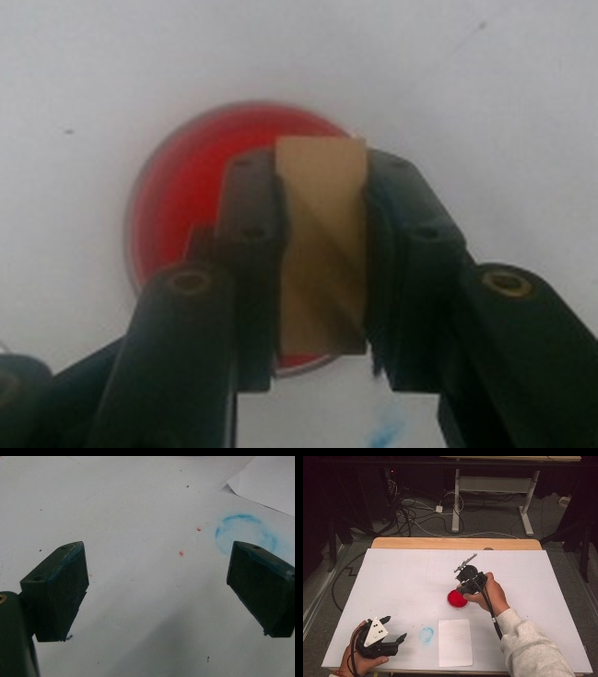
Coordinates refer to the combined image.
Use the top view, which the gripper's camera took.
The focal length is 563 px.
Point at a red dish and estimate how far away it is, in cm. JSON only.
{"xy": [189, 194], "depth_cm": 16.3}
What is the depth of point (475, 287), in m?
0.072
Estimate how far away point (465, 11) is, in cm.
19.6
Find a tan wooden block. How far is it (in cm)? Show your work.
Location: (323, 271)
Edge pixels: (321, 137), (321, 354)
Span in pixels = 354 - 137 = 217 px
Real span ≈ 3.6 cm
Depth = focal length × real span / span in pixels = 563 × 3.6 / 217 = 9.3 cm
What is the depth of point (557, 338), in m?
0.062
